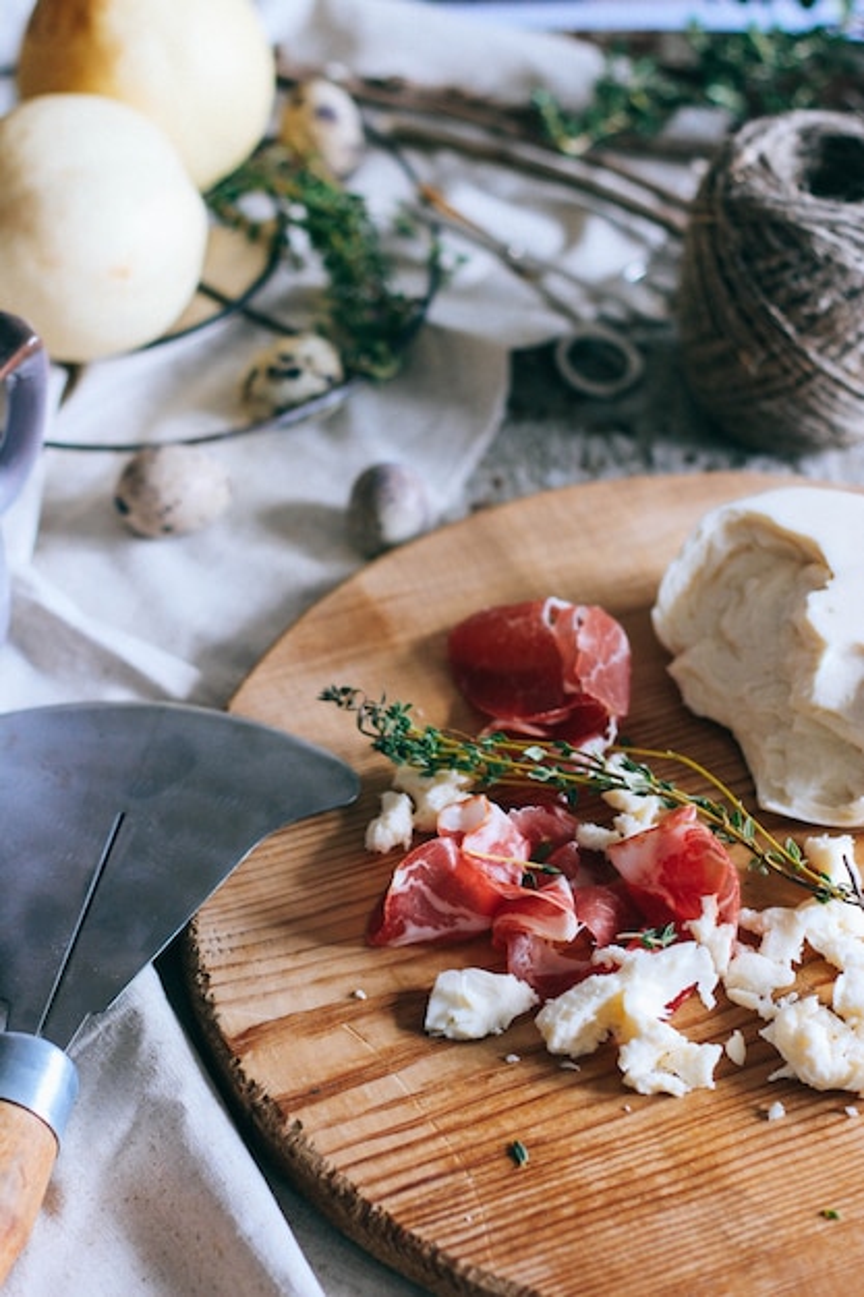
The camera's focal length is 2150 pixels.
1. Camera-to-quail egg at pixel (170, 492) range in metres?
roughly 0.616 m
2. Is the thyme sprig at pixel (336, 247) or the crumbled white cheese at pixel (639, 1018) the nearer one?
the crumbled white cheese
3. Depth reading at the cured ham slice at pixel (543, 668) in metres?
roughly 0.568 m
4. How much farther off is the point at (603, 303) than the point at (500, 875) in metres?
roughly 0.200 m
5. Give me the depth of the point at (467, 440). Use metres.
roughly 0.670 m
